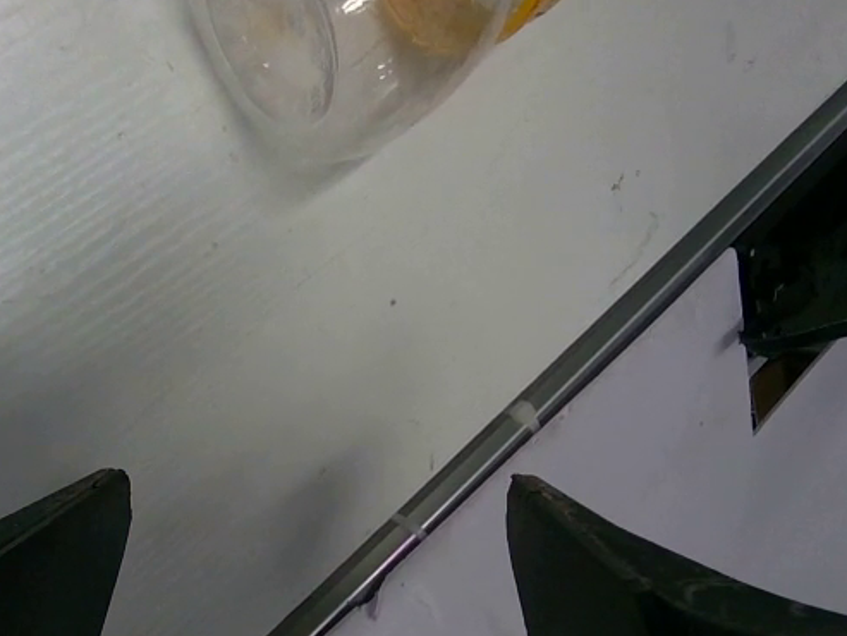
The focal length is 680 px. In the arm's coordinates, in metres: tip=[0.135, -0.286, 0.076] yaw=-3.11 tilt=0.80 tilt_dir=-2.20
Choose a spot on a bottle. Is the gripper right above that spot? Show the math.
Bottle: pixel (330, 73)
Going straight down, the gripper lands at: (210, 417)
Gap right in the image ≈ 0.039 m
Gap up in the image ≈ 0.097 m
Image right, in the arm's axes = (cos(yaw), sin(yaw)) = (cos(-3.11), sin(-3.11)) = (-1.000, -0.032)
Image up, in the arm's axes = (-sin(yaw), cos(yaw)) = (0.032, -1.000)
Move = gap right · image right + gap up · image up = 0.039 · (-1.000, -0.032) + 0.097 · (0.032, -1.000) = (-0.036, -0.098) m
Target = tip + move = (0.135, -0.286) + (-0.036, -0.098) = (0.099, -0.384) m
Distance to move = √((-0.036)² + (-0.098)²) = 0.104 m
Lined up (within 0.02 m)? 0.104 ≥ 0.02, so no
